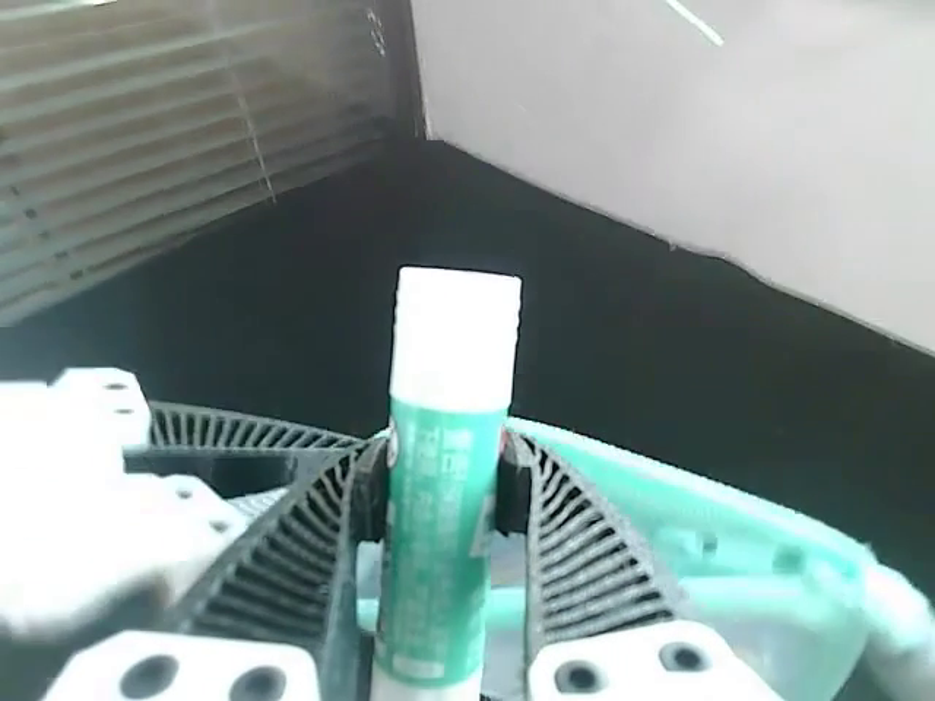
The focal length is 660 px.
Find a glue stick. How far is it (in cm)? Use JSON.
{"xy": [446, 437], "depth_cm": 11.7}
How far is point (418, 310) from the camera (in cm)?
11.8
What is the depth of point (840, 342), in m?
0.468
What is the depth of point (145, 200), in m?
0.648
